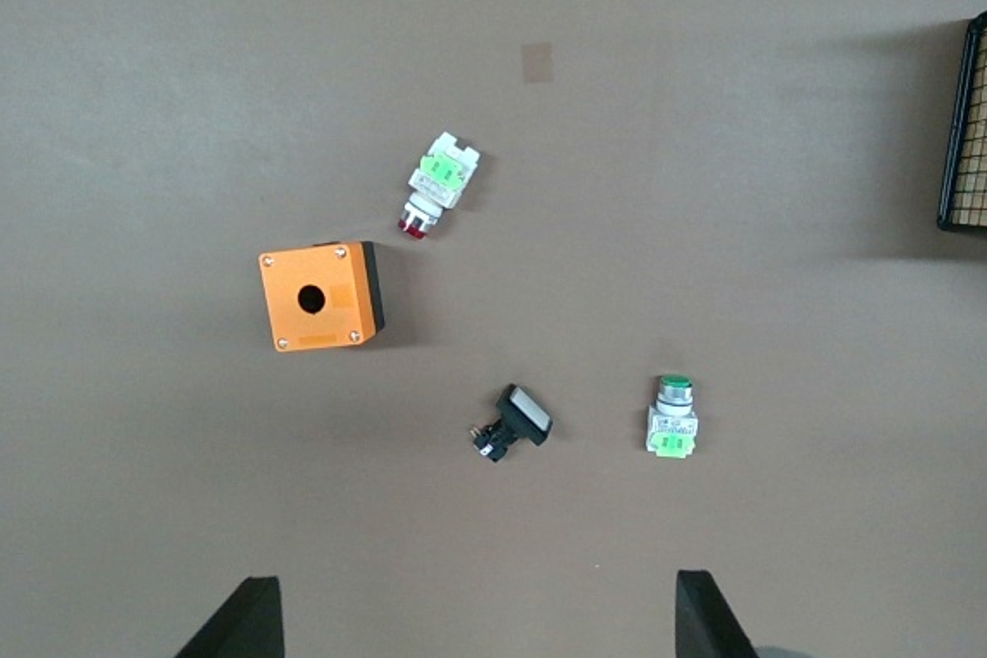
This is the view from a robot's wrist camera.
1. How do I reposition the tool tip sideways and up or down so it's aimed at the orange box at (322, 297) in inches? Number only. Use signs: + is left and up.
(+5.7, +2.4)
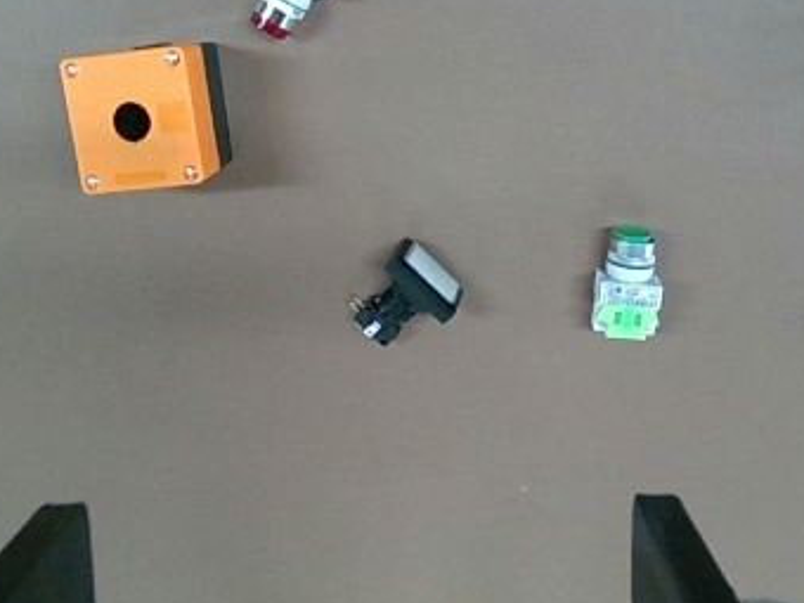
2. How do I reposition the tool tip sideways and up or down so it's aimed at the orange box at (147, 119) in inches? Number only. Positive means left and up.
(+5.7, +2.4)
